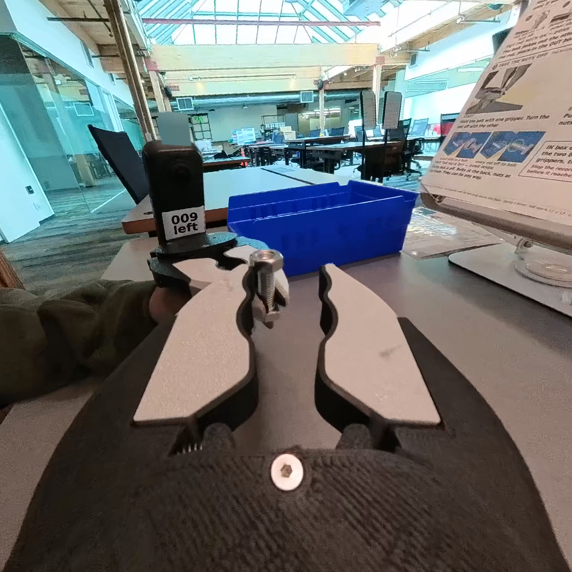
In three-dimensional space, how far apart are point 30,7 and point 19,128? A rough figure will do.
5 feet
Hey, which is nearer the camera, point 137,289 or point 30,7?
point 137,289
Need depth of point 451,310 from the camera. A rough figure will do.
1 foot
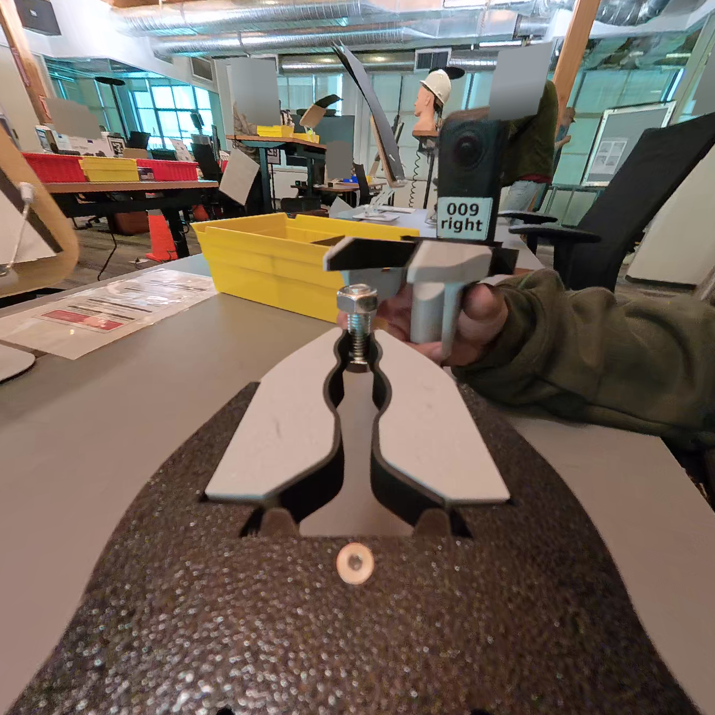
In three-dimensional space, how far apart are point 682,80 and point 588,203? A rough figure will do.
5 feet
Hey, which is nearer the camera, point 200,311 or point 215,169?
point 200,311
Need depth of point 682,80 from the camera. A rough figure will do.
10 feet
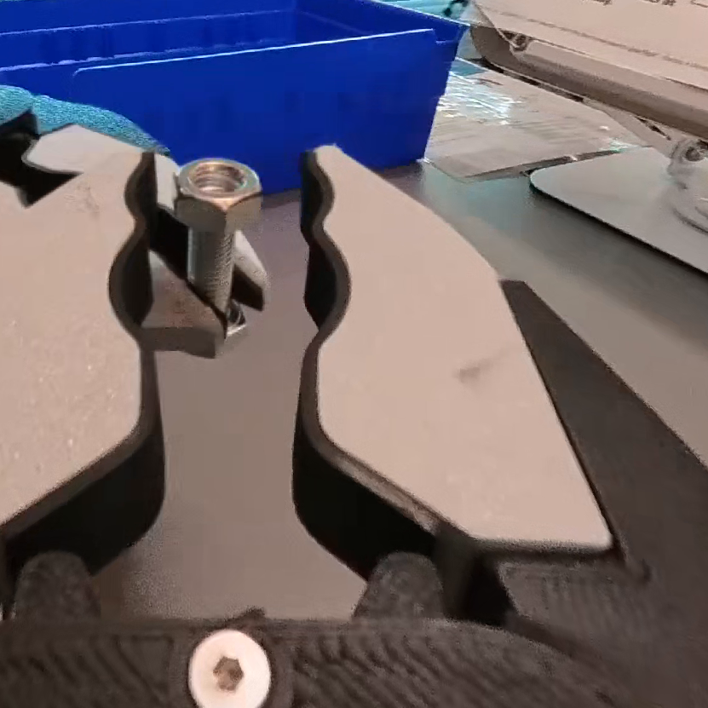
In three-dimensional space, how far apart are point 613,407 and point 141,93? A rough figure will do.
1 foot
Hey, which is nearer the camera, point 146,289 or point 106,92?
point 146,289
Need depth of point 222,2 from the camera. A rough figure will do.
2 feet
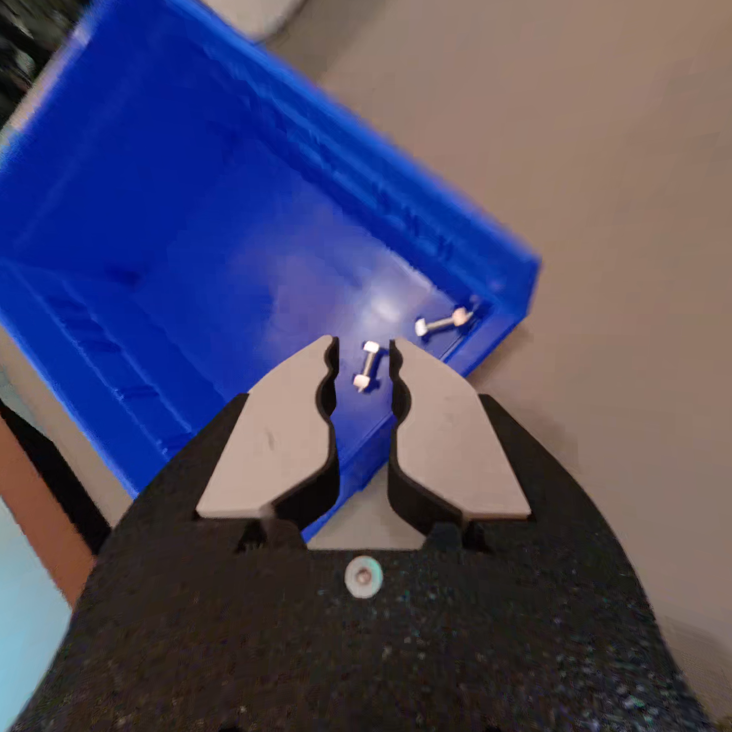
Hey, which is nearer the camera, point 2,182 or point 481,16?
point 2,182
Need depth of point 193,227 from the camera. A rough figure will do.
1 foot
